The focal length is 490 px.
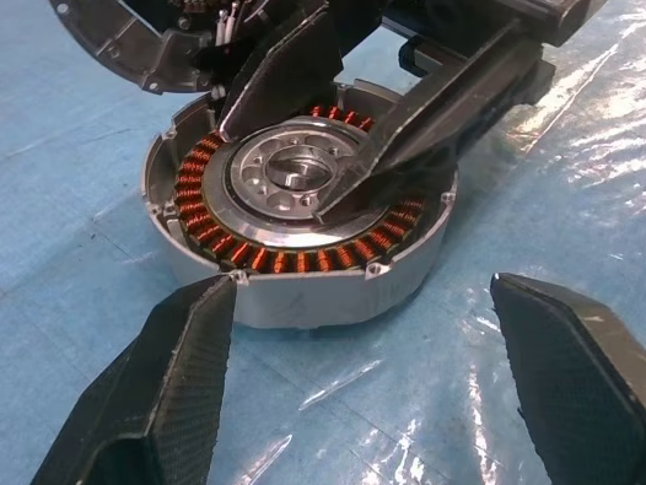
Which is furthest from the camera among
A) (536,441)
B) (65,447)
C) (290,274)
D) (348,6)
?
(348,6)

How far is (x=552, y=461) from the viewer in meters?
0.081

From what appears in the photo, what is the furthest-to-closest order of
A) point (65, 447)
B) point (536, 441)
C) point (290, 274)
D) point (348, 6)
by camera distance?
point (348, 6) → point (290, 274) → point (536, 441) → point (65, 447)

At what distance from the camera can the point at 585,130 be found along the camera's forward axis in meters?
0.203

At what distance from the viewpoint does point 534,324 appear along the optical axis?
0.085 meters

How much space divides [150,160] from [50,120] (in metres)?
0.103

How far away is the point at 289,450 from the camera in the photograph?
0.395ft

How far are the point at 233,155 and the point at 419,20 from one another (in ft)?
0.229

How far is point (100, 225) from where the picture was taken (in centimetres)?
17.0

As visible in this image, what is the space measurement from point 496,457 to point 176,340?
9.0 cm

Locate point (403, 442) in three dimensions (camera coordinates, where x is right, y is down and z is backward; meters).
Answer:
(0.020, 0.051, -0.122)

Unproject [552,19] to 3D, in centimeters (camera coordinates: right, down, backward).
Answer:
(5.5, -5.4, -11.8)

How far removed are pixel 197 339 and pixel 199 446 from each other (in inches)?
0.67

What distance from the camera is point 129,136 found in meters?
0.204

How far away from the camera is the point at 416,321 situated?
5.69 inches

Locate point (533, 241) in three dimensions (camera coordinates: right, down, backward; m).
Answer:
(0.071, 0.000, -0.165)

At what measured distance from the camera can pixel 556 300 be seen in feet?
0.268

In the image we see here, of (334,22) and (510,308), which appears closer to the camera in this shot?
(510,308)

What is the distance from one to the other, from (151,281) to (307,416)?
66 millimetres

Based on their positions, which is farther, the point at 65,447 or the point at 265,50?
the point at 265,50

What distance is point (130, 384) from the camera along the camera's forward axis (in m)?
0.064

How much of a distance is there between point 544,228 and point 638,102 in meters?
0.097
